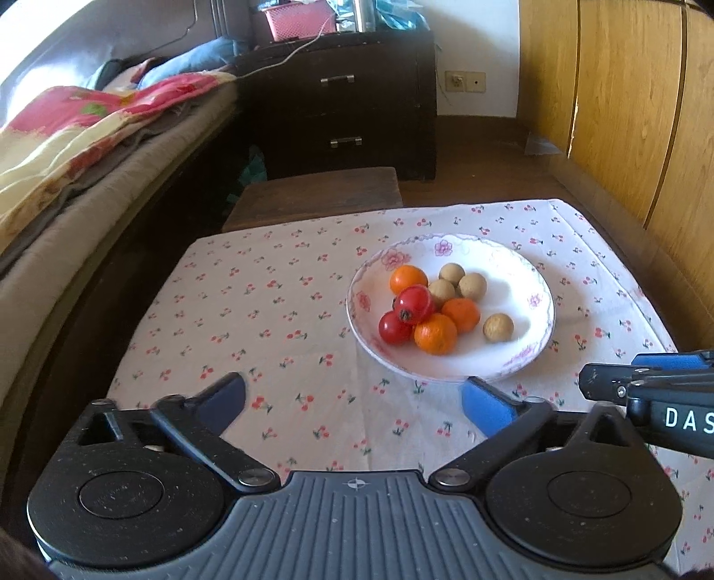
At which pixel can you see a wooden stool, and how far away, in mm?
[313, 196], 518 mm

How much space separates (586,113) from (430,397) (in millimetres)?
1016

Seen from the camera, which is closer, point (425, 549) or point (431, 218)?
point (425, 549)

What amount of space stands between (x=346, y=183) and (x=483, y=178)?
71.1cm

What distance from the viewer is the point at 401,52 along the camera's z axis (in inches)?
29.06

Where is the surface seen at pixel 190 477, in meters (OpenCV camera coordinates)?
(-0.035, 0.037, 0.057)

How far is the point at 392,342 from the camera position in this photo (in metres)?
0.273

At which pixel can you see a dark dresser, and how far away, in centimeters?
(348, 103), 85.1 centimeters

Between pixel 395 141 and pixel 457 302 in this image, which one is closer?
pixel 457 302

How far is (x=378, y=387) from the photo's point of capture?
0.881 ft

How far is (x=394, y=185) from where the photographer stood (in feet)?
1.692

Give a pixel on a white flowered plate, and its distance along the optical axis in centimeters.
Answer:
[531, 277], 29.1 centimeters

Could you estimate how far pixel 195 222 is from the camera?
0.583m

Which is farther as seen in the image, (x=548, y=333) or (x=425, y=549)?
(x=548, y=333)

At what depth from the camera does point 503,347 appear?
26.8 centimetres

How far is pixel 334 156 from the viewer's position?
971 millimetres

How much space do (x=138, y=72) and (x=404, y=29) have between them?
0.929 meters

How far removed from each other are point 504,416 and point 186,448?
9.8 centimetres

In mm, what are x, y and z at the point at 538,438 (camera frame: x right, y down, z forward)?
(51, 38, 78)

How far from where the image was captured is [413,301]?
253mm
